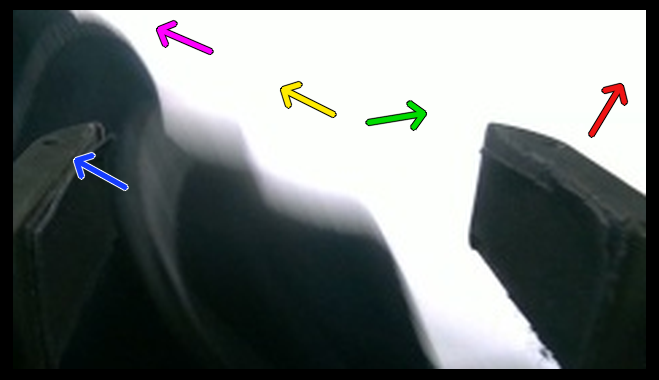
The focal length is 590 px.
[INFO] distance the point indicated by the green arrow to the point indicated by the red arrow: 90mm
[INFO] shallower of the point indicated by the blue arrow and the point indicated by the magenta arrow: The point indicated by the blue arrow
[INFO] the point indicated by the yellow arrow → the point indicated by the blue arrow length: 195mm
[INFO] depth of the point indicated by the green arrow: 264mm
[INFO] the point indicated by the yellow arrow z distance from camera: 273mm
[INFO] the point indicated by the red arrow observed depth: 279mm
